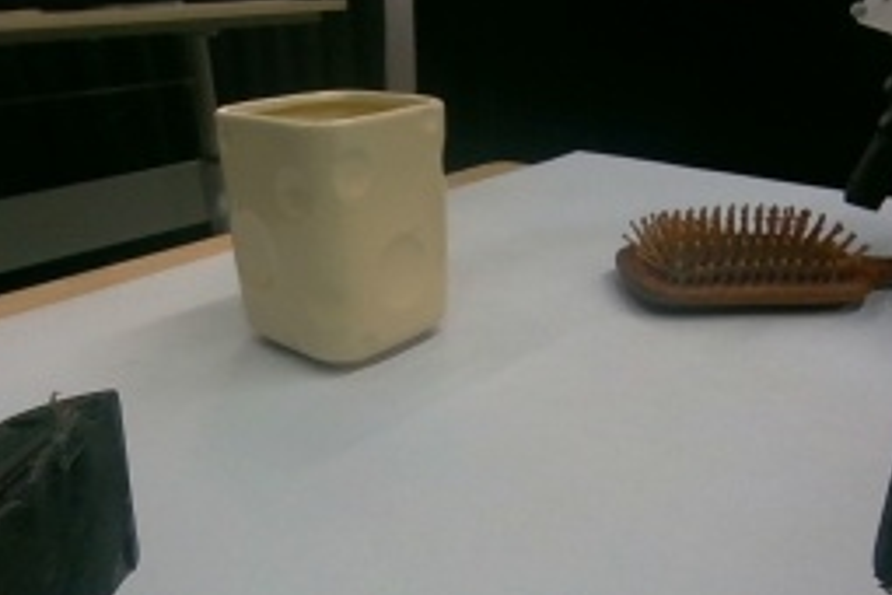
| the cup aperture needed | 3.9in |
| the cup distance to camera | 12.3in |
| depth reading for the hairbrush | 15.6in |
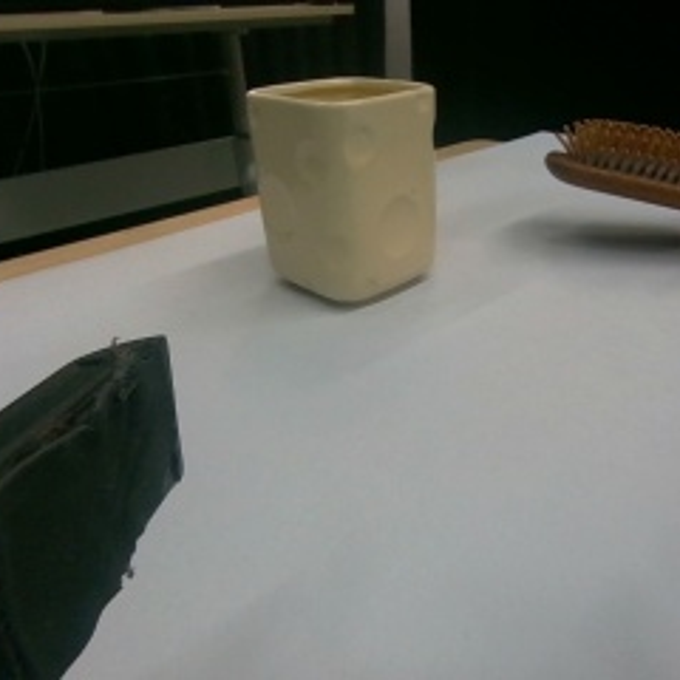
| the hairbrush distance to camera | 15.3in |
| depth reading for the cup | 12.1in |
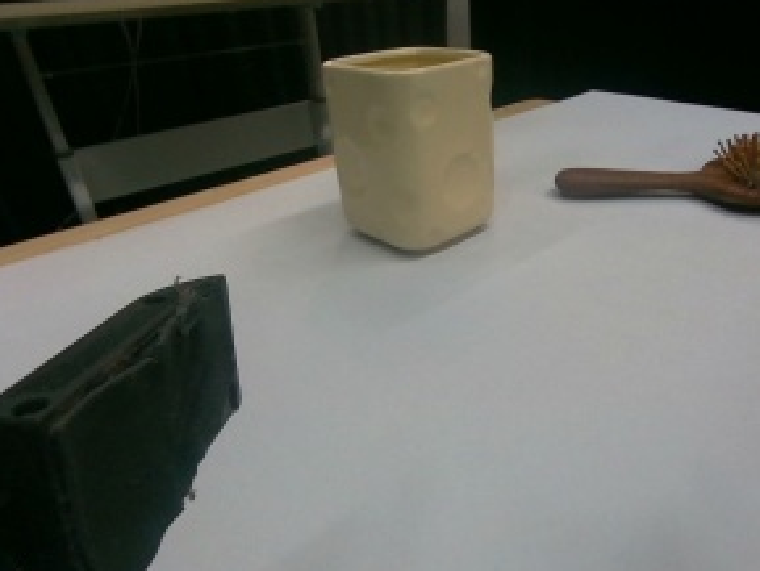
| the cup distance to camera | 12.4in |
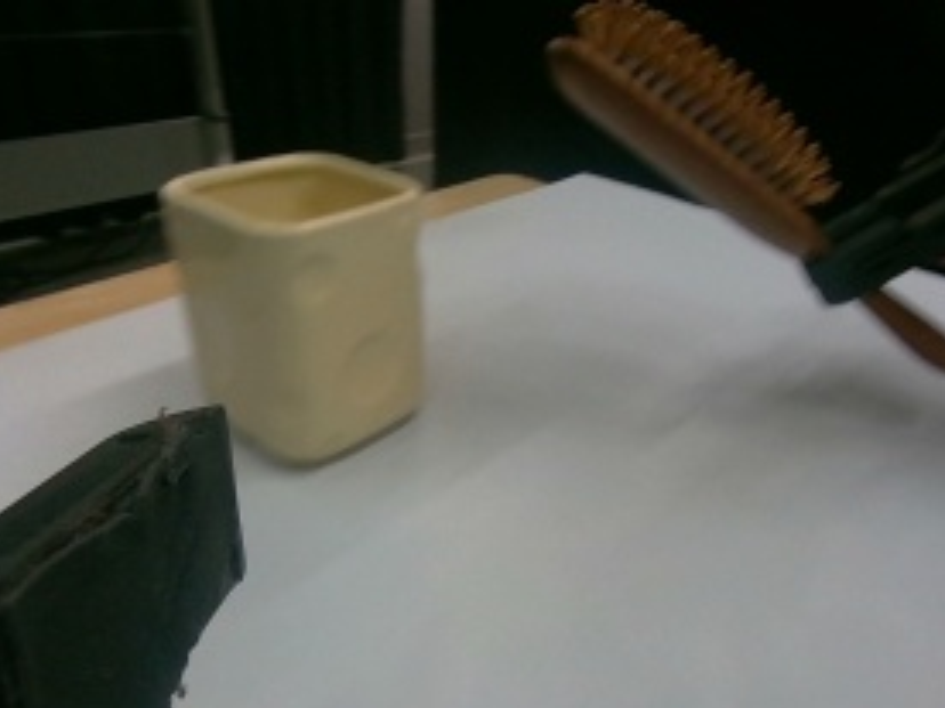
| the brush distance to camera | 11.5in |
